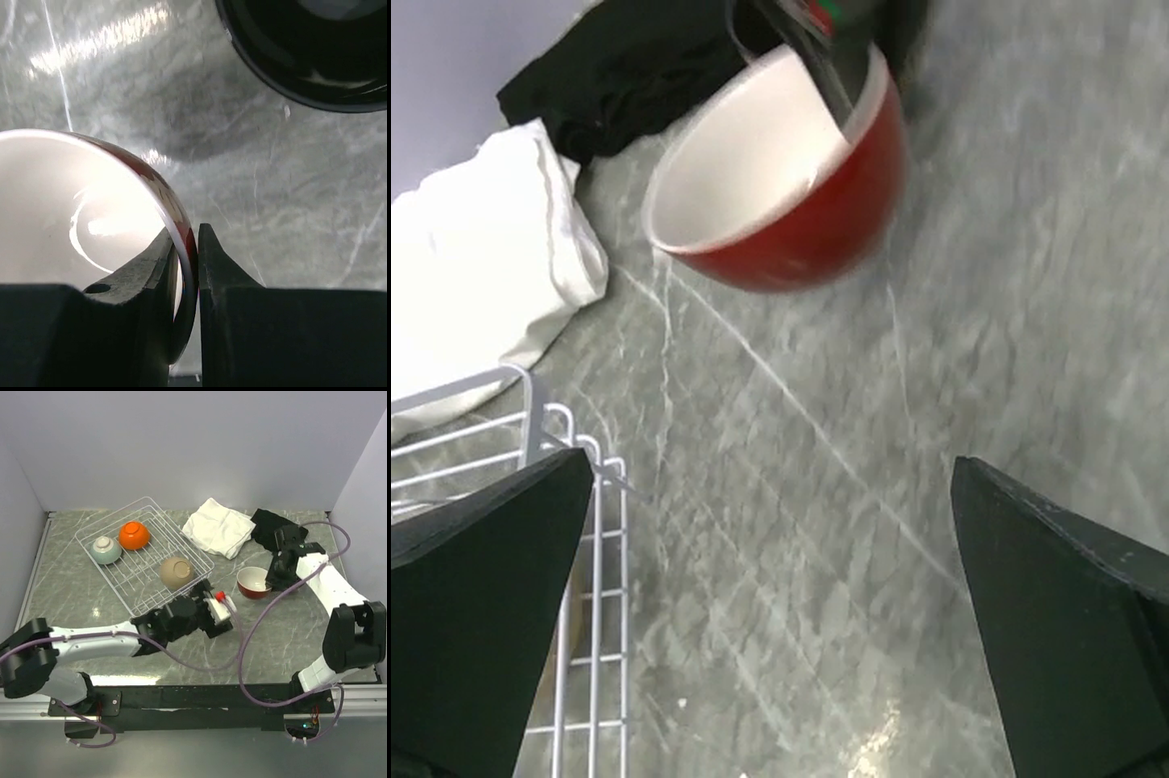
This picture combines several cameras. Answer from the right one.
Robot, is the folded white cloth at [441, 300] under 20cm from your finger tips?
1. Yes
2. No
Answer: 2
